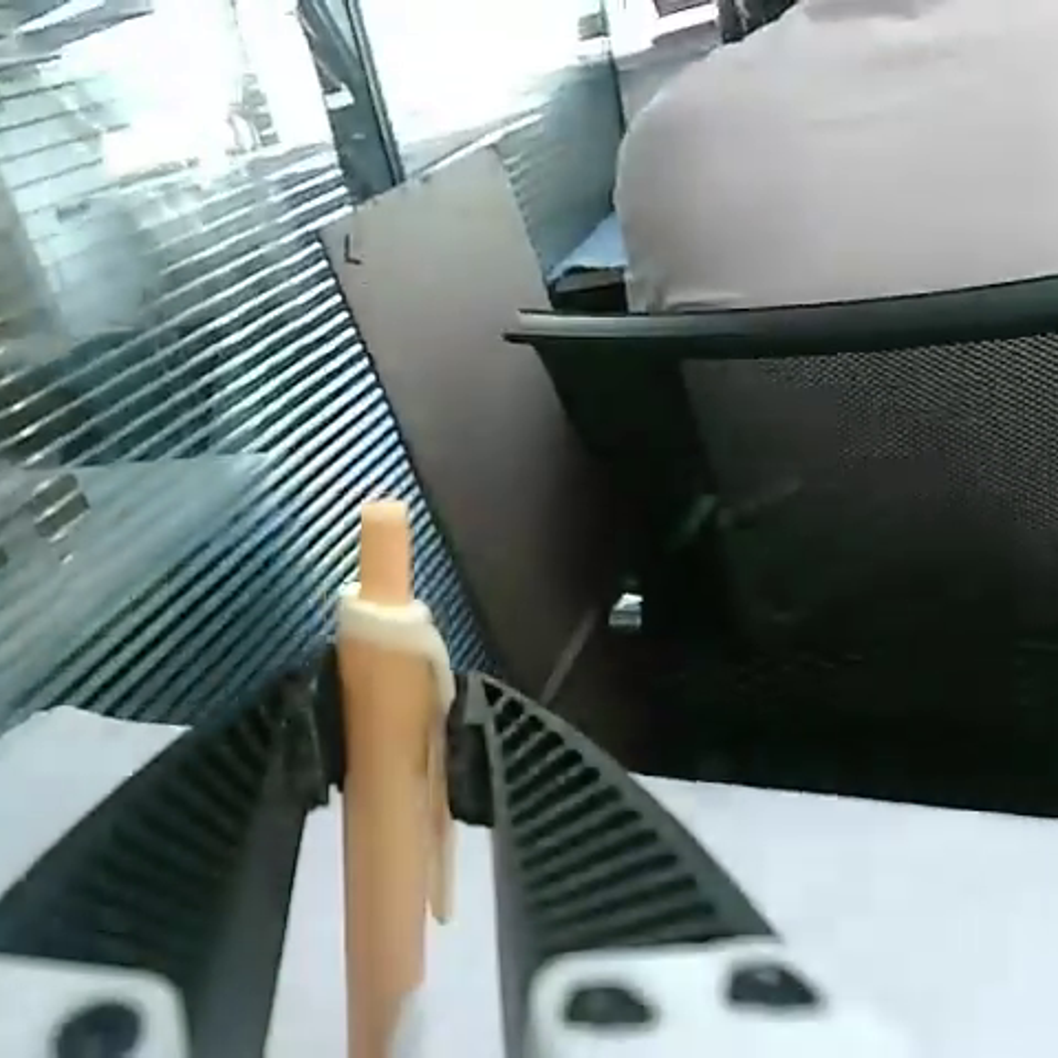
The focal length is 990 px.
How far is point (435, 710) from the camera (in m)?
0.132
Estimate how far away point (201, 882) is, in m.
0.090
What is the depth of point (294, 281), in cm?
106.7
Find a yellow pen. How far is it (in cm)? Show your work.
Location: (380, 860)
Edges: (390, 498), (405, 1016)
Apparent span = √((405 − 390)² + (1016 − 498)²) = 518 px
True span ≈ 7.9 cm
Distance = focal length × true span ÷ apparent span = 990 × 7.9 ÷ 518 = 15.1 cm
